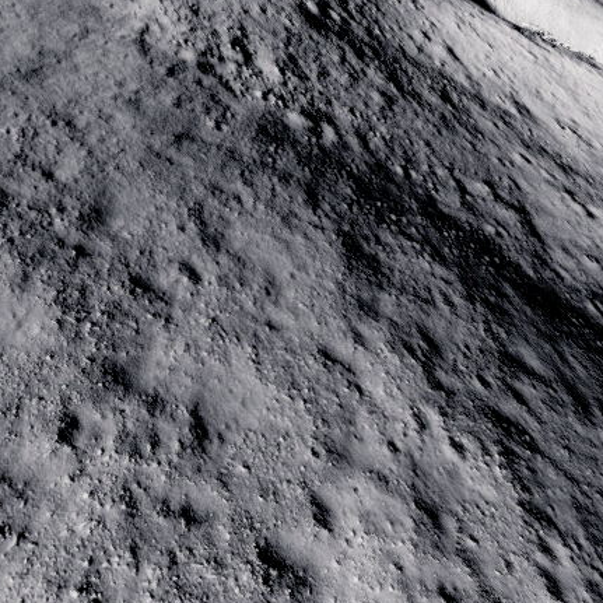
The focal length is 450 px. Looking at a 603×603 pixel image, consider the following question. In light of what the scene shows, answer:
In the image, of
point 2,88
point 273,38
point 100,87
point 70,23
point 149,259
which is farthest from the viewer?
point 273,38

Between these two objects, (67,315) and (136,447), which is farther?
(67,315)

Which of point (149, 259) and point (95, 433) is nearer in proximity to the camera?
point (95, 433)

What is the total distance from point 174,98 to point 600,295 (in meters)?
16.1

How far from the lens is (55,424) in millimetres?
7239

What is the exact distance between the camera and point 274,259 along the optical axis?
36.9 feet

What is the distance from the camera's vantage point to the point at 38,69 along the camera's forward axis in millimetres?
13504

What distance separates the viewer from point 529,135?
84.8ft

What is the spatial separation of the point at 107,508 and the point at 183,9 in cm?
1981

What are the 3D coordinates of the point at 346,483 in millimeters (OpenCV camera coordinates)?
(808, 3190, 7658)

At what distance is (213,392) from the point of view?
827 cm

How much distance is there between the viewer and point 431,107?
23134mm

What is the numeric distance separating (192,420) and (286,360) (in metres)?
2.24

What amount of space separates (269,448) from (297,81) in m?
16.0

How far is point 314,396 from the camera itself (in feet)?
28.7

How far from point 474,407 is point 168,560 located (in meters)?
6.66

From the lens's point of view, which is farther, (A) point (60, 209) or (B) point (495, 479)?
(A) point (60, 209)

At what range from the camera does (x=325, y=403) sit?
8.71 m

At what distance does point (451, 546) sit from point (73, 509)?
585cm

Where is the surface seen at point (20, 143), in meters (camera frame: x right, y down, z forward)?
(-6.42, -3.62, 11.29)

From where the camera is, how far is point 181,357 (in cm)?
861

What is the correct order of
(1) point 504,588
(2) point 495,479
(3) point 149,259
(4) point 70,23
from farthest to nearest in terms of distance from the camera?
(4) point 70,23 → (3) point 149,259 → (2) point 495,479 → (1) point 504,588

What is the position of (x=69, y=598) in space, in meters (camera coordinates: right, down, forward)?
(-2.86, 3.72, 5.78)
